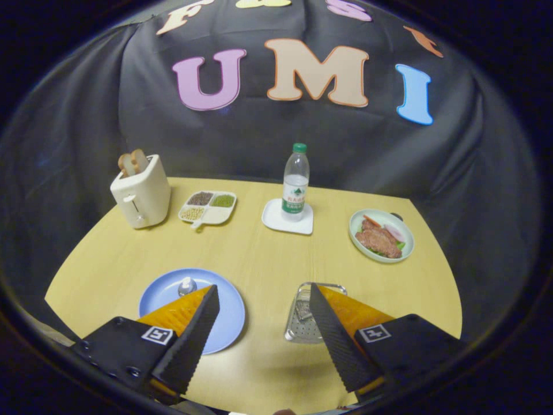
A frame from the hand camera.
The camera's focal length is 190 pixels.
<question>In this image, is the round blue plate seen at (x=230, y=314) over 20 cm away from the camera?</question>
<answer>Yes</answer>
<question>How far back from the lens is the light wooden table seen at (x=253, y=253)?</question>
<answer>Approximately 42.1 cm.</answer>
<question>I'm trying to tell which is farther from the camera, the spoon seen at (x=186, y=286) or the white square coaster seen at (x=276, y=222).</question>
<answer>That would be the white square coaster.</answer>
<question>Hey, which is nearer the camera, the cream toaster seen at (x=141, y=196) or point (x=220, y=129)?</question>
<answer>Should be the cream toaster seen at (x=141, y=196).</answer>
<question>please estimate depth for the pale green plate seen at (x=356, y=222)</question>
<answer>That's 49.7 cm.</answer>
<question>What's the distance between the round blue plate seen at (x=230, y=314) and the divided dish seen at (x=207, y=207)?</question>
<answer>35.4 cm</answer>
